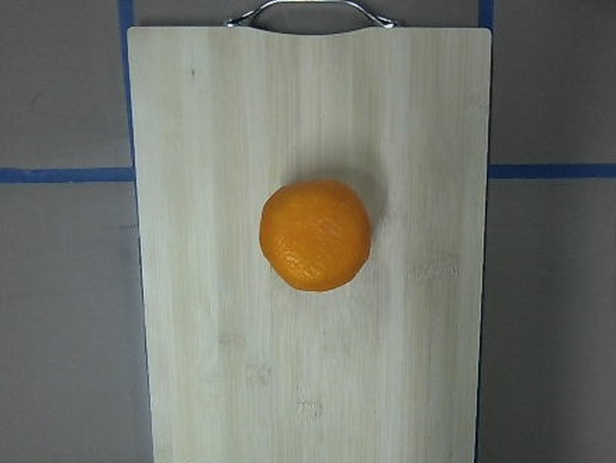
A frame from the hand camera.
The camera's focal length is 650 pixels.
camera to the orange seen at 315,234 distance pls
It's roughly 15.2 in from the lens.
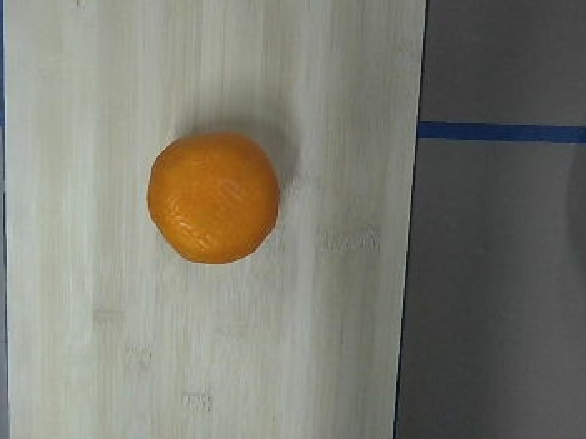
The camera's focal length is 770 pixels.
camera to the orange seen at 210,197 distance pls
It's roughly 15.3 in from the lens.
